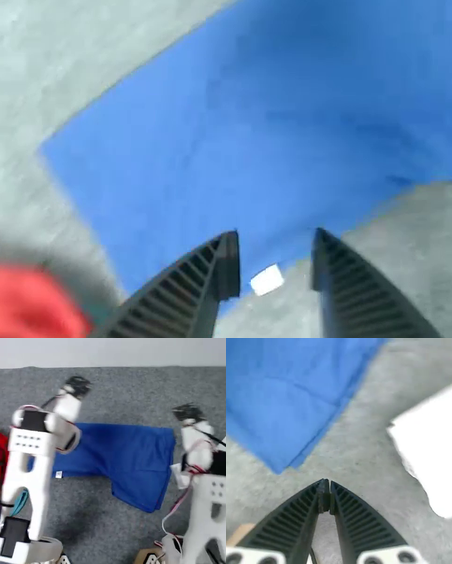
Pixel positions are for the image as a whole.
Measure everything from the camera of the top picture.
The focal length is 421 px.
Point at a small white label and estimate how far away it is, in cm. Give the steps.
Pixel: (266, 278)
Opposite edges: (251, 287), (281, 273)
Size in the image = √((281 − 251)² + (287 − 273)²) = 33 px
Physical size ≈ 2.1 cm
Depth = focal length × physical size / size in the image = 421 × 2.1 / 33 = 26.8 cm
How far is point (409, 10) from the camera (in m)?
0.232
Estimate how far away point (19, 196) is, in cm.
27.3
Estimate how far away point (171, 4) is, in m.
0.252
